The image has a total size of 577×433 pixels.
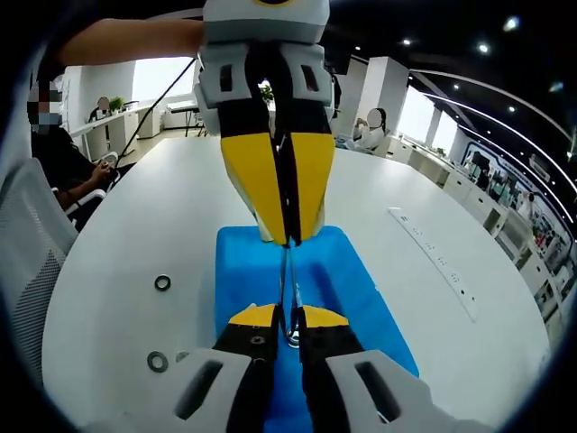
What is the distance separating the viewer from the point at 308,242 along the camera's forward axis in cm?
19.2

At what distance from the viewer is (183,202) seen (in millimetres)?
261

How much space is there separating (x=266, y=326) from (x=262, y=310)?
0.61 inches

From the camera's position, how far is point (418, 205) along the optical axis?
1.432 feet

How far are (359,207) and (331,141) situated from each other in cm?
29.3

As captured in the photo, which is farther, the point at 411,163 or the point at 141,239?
the point at 411,163

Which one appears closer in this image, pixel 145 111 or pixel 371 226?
pixel 371 226

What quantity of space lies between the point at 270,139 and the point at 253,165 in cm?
1.3

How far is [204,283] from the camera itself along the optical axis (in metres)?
0.166

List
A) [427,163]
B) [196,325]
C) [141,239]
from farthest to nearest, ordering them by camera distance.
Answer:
[427,163] > [141,239] > [196,325]

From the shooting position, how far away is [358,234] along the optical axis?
279 millimetres

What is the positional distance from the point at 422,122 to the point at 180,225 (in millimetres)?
5937

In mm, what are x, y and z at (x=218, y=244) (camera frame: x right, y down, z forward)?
(-58, 20, 145)

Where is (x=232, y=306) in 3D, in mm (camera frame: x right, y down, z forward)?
(-52, 77, 153)

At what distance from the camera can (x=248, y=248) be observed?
0.570 ft

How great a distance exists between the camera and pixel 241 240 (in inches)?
6.55

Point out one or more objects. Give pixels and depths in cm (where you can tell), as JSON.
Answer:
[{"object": "power strip", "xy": [439, 263], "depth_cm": 25.3}, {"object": "tweezers", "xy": [288, 284]}]

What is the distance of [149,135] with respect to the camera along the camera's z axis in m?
2.778
